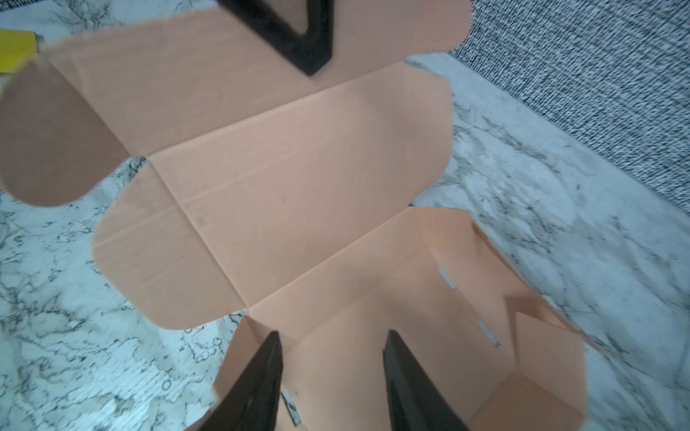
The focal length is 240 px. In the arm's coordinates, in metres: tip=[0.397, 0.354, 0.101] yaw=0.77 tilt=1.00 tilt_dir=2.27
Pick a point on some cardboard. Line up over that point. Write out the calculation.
Cardboard: pixel (262, 217)
Spot straight below the gripper: (323, 353)
Error right in the picture ~ -0.040 m
Error up in the picture ~ 0.057 m
Picture right, in the arm's axes = (cos(yaw), sin(yaw)) = (cos(0.77), sin(0.77)) = (0.718, 0.696)
Picture up, in the arm's axes = (-sin(yaw), cos(yaw)) = (-0.696, 0.718)
Move = error right * picture right + error up * picture up = -0.040 * (0.718, 0.696) + 0.057 * (-0.696, 0.718) = (-0.068, 0.013) m
Target = tip + move = (0.397, 0.354) + (-0.068, 0.013) = (0.329, 0.367) m
Distance to move = sqrt((-0.068)**2 + 0.013**2) = 0.069 m
Lined up before the move (within 0.02 m)? 0.069 >= 0.02, so no
